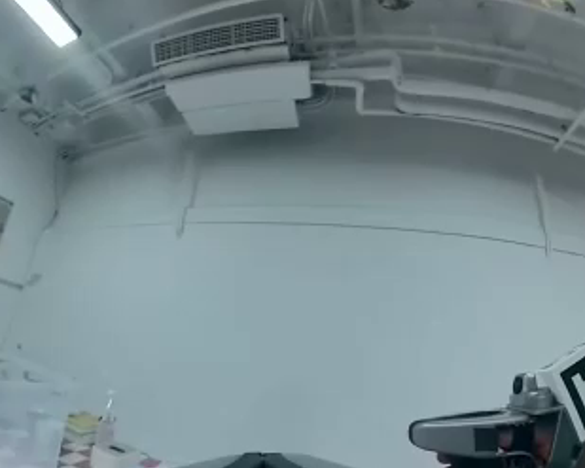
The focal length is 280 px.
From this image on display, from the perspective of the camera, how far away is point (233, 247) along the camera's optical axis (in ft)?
6.613

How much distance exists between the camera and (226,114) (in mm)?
2123

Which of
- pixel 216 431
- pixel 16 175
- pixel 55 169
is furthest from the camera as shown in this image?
pixel 55 169

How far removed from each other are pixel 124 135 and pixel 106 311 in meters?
1.872

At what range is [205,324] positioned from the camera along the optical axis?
5.831 feet

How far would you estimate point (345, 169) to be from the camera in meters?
2.171

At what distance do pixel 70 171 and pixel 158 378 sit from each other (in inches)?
106.74

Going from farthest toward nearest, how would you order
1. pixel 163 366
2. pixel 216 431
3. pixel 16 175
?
pixel 16 175 > pixel 163 366 > pixel 216 431

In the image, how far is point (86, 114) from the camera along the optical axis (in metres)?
2.355

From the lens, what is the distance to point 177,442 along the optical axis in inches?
56.03

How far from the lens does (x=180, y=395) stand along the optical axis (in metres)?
1.574

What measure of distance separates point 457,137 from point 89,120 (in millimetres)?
3219

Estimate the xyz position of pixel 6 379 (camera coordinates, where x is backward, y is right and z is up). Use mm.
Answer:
(-583, -942, -417)

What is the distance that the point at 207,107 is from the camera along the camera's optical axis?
2.062m

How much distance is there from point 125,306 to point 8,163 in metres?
1.994

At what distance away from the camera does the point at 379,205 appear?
199.0 cm

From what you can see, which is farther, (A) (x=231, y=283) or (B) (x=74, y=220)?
(B) (x=74, y=220)

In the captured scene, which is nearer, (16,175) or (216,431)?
(216,431)

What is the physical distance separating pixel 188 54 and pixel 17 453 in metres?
2.146

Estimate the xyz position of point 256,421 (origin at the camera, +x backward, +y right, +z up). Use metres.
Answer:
(-1.442, -0.197, -1.104)

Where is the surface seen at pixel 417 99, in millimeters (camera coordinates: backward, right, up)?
(-1740, 763, 848)

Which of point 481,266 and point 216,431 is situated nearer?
point 216,431

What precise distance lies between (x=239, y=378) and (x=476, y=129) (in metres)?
2.592
